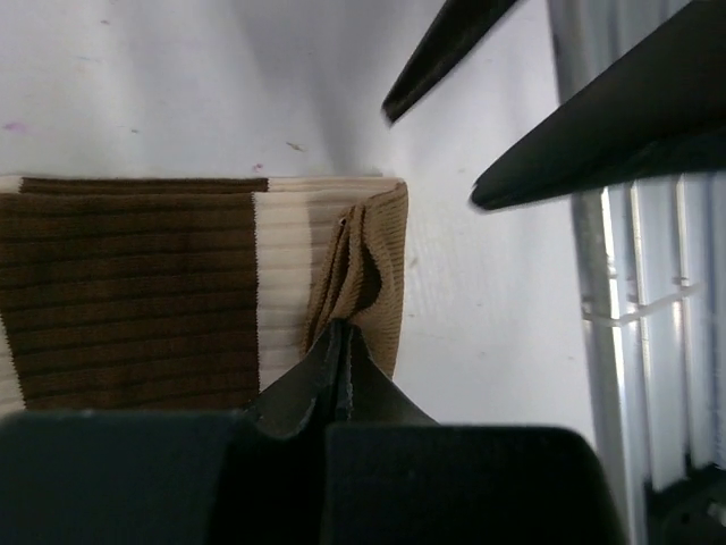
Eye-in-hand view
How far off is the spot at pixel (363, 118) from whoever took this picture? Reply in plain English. 5.9 inches from the camera.
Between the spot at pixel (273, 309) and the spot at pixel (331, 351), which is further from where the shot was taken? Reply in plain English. The farther one is the spot at pixel (273, 309).
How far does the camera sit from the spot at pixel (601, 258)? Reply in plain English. Close to 7.7 inches.
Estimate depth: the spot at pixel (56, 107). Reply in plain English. 4.7 inches from the camera.
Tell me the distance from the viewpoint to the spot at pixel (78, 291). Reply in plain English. Approximately 5.0 inches.
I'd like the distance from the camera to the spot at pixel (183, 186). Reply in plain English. It's about 5.3 inches away.
